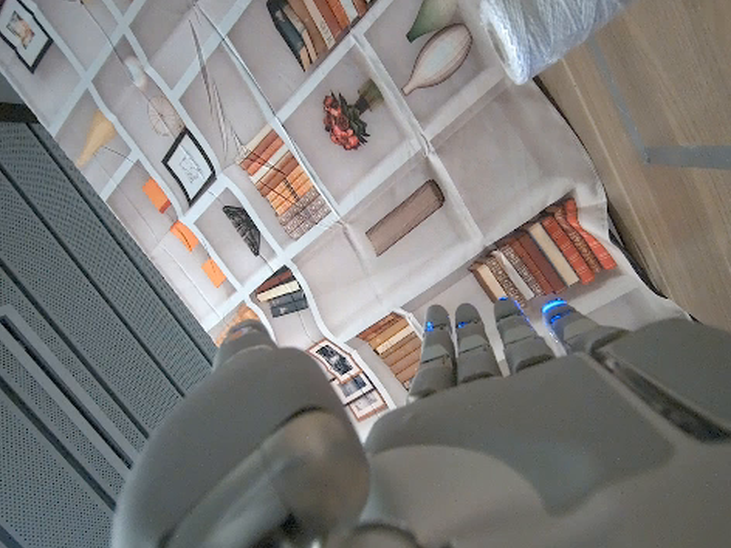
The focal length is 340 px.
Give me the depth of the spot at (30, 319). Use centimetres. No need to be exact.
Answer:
120 centimetres
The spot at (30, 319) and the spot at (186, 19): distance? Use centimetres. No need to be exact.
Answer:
110 centimetres
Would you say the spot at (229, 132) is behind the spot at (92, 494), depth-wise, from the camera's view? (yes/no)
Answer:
no
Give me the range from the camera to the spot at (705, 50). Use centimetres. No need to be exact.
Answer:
20 centimetres
